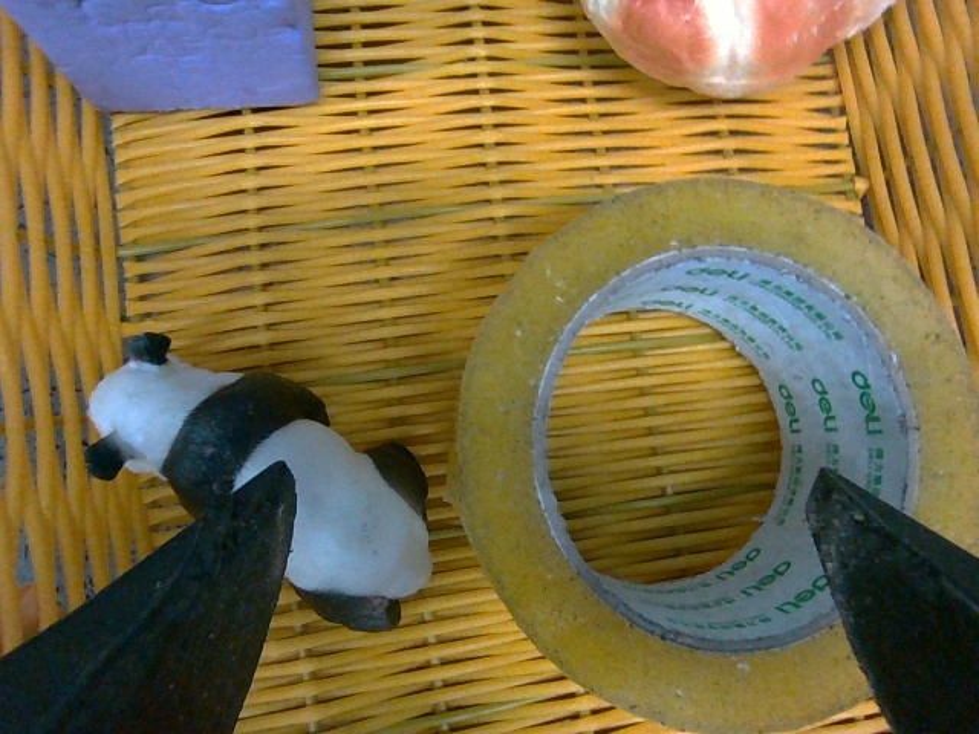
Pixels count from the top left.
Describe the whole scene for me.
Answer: A black and white panda figurine and a large roll of clear yellowish tape lie on a yellow woven surface, with two dark gripper fingers reaching in from the bottom corners. A purple-blue object is partly visible at the top left, and a shiny pinkish-red and white object is partly visible at the top right.
Could you work out how far sideways the hand must move to line up with the tape at x=505, y=461? A rough figure will do. Don't use digits.
Answer: Seven millimetres left
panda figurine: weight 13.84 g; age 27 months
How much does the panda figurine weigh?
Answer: 13.84 g
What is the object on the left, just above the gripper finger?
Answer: A panda figurine.
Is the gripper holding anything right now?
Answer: No, it doesn't appear to be holding anything.
